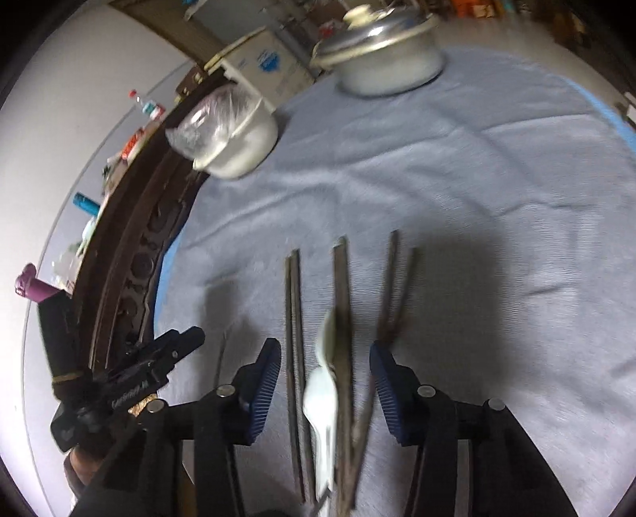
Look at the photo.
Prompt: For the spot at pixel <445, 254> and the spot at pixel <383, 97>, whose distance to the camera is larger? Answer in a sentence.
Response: Given the spot at pixel <445, 254> and the spot at pixel <383, 97>, the farther one from the lens is the spot at pixel <383, 97>.

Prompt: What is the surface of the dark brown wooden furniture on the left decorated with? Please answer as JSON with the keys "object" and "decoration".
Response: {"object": "dark brown wooden furniture", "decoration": "carved ornament"}

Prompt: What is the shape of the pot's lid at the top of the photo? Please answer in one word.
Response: Round

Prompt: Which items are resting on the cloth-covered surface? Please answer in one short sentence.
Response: A lidded pot, a white bowl containing clear plastic, a box, white spoons and several thin brown sticks are resting on it.

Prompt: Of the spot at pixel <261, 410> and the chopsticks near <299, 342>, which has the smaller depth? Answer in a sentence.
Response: Looking at the spot at pixel <261, 410> and the chopsticks near <299, 342>, the camera sits closer to the spot at pixel <261, 410>.

